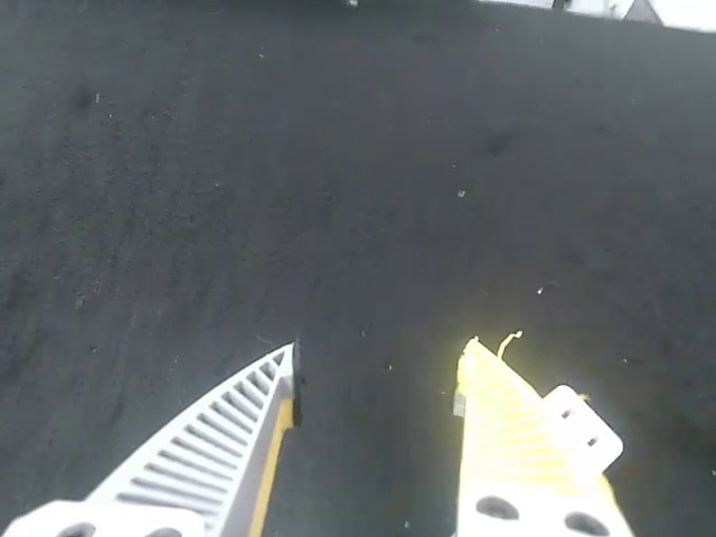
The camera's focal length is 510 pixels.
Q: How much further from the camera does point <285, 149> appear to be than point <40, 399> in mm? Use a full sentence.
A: Point <285, 149> is more remote from the camera than point <40, 399> by 88 millimetres.
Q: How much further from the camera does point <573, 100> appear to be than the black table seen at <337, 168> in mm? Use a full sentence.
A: Point <573, 100> is more remote from the camera than the black table seen at <337, 168> by 54 millimetres.
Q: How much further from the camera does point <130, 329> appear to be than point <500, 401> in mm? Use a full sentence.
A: Point <130, 329> is more remote from the camera than point <500, 401> by 108 millimetres.
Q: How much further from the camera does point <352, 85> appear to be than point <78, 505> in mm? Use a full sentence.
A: Point <352, 85> is more remote from the camera than point <78, 505> by 239 millimetres.
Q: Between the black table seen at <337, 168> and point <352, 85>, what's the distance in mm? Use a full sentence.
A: The distance from the black table seen at <337, 168> to point <352, 85> is 71 millimetres.
